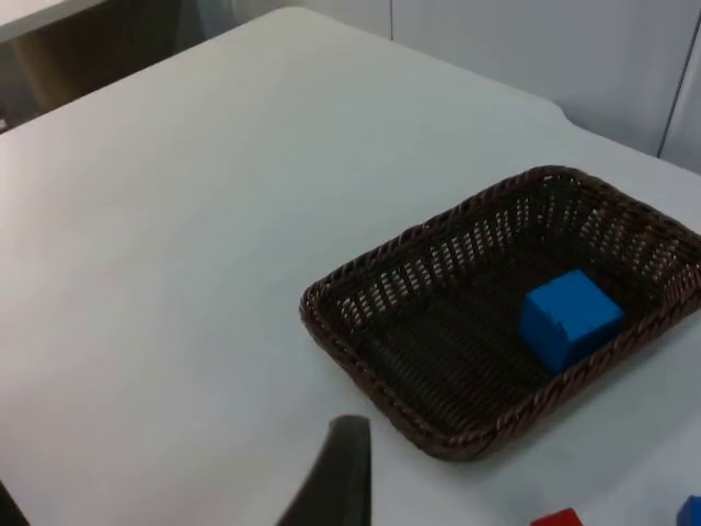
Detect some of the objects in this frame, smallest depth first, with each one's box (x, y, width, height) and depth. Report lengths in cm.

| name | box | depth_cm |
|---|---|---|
| blue cube | [518, 270, 106, 104] | 47.9 |
| brown wicker basket | [300, 167, 401, 293] | 55.8 |

